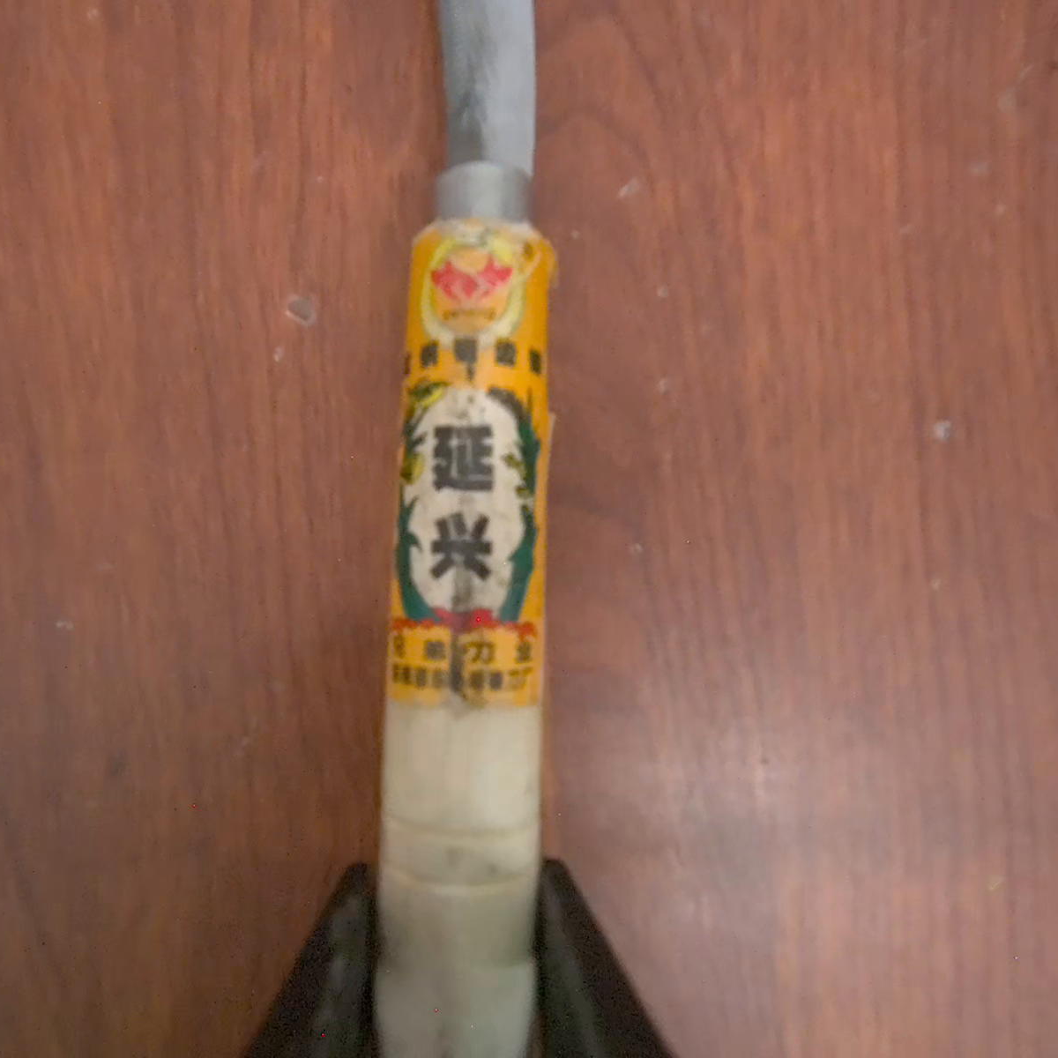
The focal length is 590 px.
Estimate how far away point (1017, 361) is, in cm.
10.4
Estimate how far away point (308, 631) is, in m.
0.10
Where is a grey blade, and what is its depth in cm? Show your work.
Pixel: (490, 104)
Edges: (446, 88), (534, 86)
Size in pixels = √((534 - 446)² + (88 - 86)²) = 88 px
True size ≈ 1.4 cm
Depth = focal length · true size / size in pixels = 590 · 1.4 / 88 = 9.4 cm
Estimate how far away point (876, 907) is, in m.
0.10
